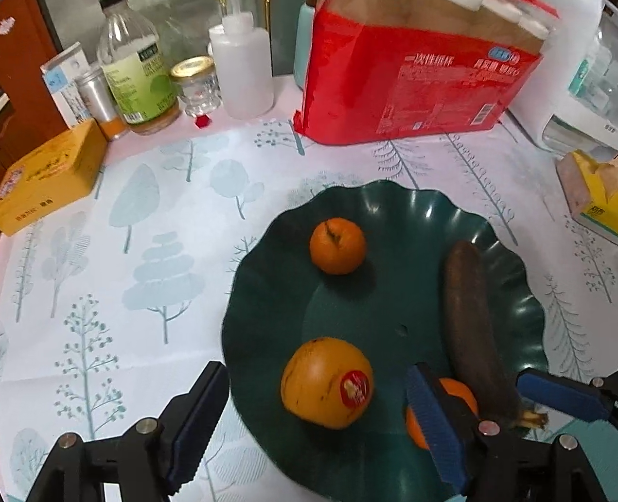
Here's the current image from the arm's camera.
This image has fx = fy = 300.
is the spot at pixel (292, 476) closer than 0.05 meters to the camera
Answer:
No.
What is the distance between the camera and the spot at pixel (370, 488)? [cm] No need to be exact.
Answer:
13 centimeters.
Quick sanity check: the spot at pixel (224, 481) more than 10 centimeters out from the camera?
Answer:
Yes.
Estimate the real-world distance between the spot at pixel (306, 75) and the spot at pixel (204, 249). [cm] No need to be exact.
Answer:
17 centimeters.
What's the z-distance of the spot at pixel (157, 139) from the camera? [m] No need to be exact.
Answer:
0.31 meters.
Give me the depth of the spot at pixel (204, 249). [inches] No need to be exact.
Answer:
9 inches.
